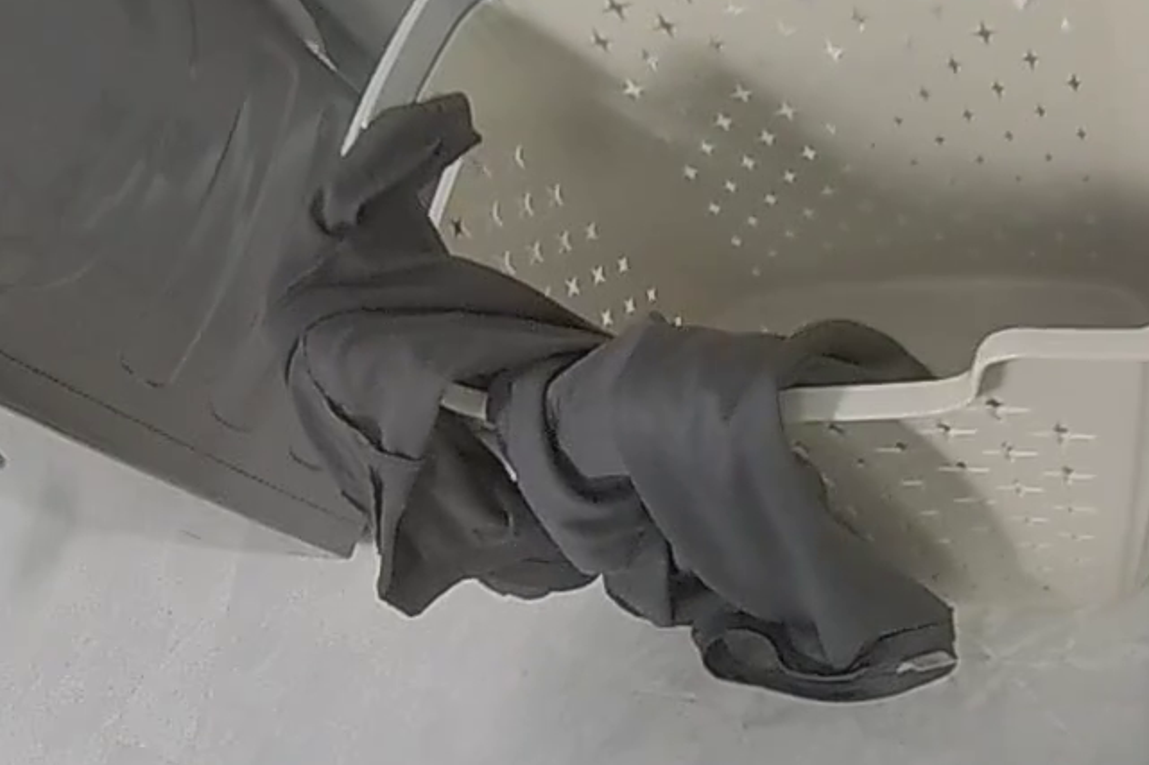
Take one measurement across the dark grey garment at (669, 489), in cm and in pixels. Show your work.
Actual size ≈ 34.9 cm
Endpoints: (291, 274), (953, 651)
Size in pixels = √((953 − 291)² + (651 − 274)²) = 762 px
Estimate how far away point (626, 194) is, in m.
0.597
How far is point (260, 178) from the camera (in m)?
0.704
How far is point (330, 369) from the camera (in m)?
0.352
